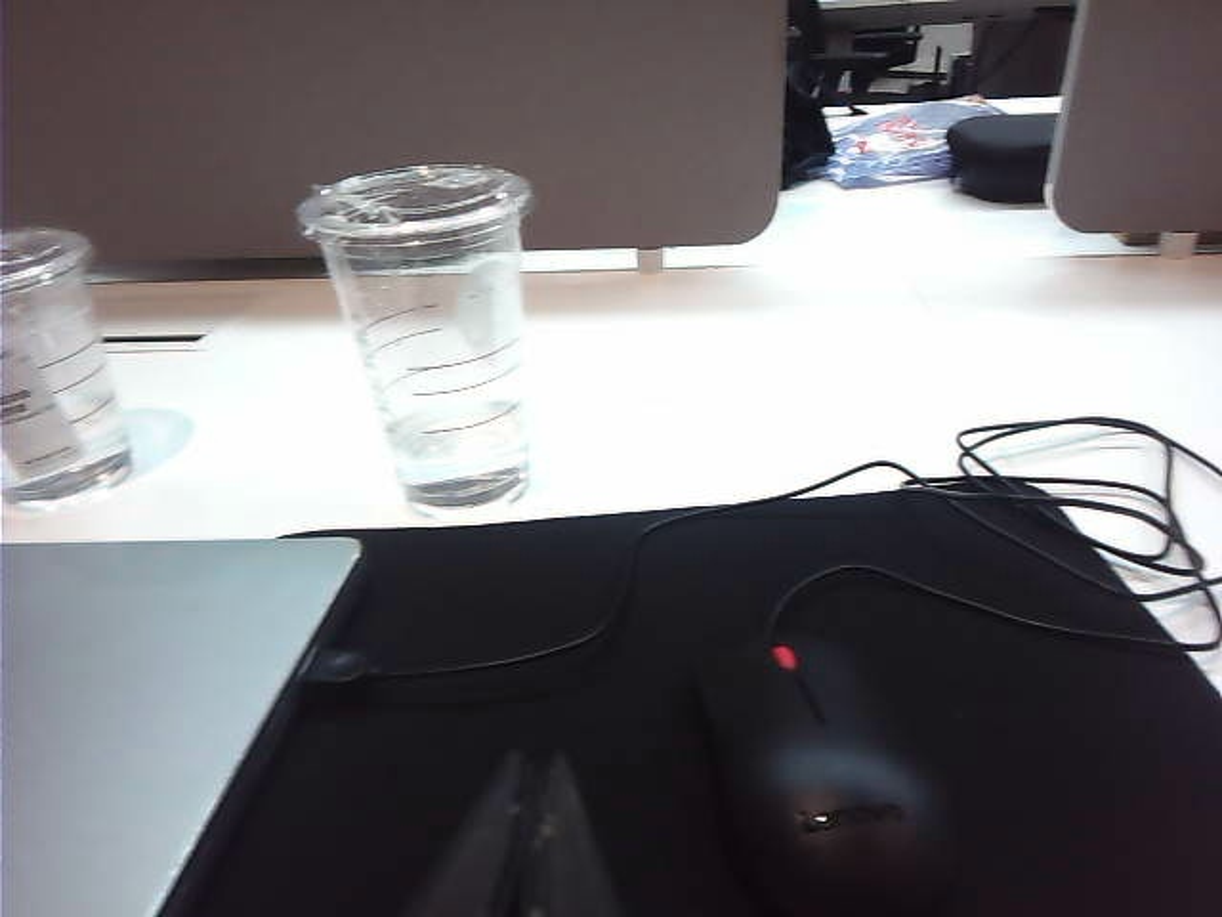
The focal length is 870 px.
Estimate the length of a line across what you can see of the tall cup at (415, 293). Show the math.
Actual size ≈ 15.6 cm
Opposite edges: (415, 167), (415, 507)
Apparent size = 507 - 167 = 340 px
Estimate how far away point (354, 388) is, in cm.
55.0
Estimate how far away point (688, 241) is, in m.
0.70
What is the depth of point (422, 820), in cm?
26.3
